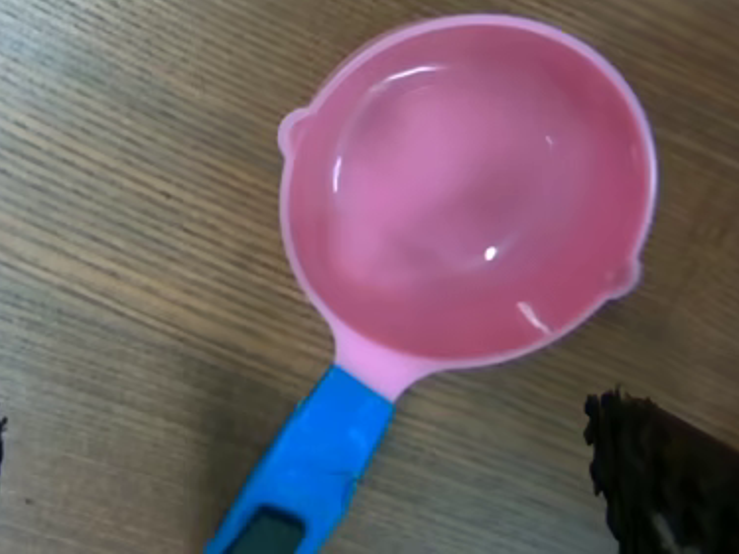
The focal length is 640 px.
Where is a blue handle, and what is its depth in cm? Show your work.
Pixel: (290, 507)
Edges: (266, 456), (346, 509)
Size in pixels = √((346 - 266)² + (509 - 456)²) = 96 px
Physical size ≈ 2.3 cm
Distance = focal length × physical size / size in pixels = 640 × 2.3 / 96 = 15.3 cm
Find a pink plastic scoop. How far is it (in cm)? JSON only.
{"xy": [470, 190], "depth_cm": 15.2}
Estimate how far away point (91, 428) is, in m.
0.163
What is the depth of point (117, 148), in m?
0.155
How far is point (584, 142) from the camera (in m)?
0.138
